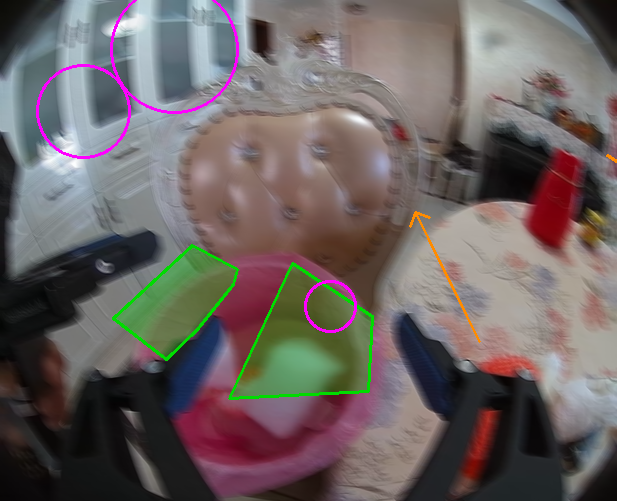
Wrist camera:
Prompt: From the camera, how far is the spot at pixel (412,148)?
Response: 15.9 inches

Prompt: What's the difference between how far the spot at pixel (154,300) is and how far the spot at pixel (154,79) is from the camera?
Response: 18.1 inches

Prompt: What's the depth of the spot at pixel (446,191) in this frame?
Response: 87.5 inches

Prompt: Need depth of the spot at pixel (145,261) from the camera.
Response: 4.2 inches

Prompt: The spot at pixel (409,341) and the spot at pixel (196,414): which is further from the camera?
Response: the spot at pixel (196,414)

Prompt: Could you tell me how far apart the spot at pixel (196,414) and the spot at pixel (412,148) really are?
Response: 21.9 inches

